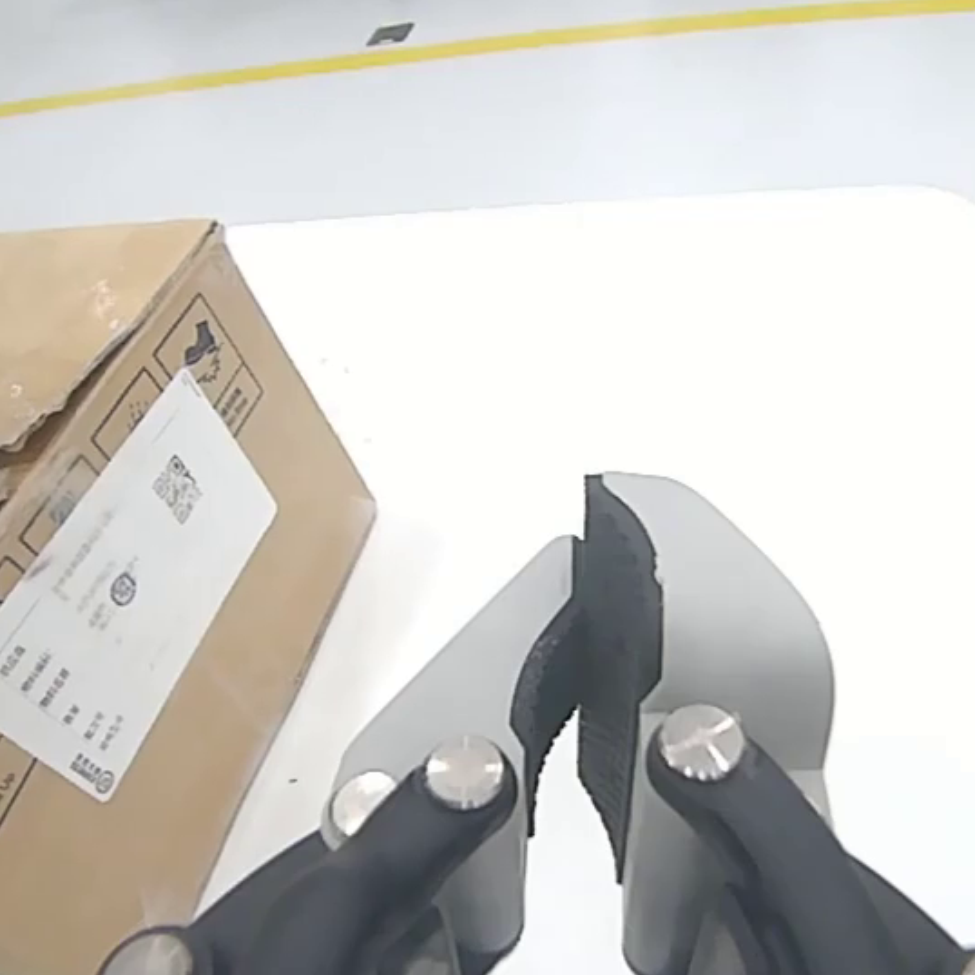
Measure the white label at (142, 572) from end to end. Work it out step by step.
Physical size: about 12.6 cm
Edge pixels: (22, 745), (234, 441)
Size in the image = sqrt((234 - 22)^2 + (745 - 441)^2) = 371 px
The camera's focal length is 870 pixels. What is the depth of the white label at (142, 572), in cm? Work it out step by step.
Distance = focal length * physical size / size in the image = 870 * 12.6 / 371 = 29.5 cm
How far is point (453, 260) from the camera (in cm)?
56.3
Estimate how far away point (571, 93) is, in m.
1.943
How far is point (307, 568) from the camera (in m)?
0.383
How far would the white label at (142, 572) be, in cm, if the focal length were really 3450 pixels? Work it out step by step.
Distance = focal length * physical size / size in the image = 3450 * 12.6 / 371 = 117.2 cm
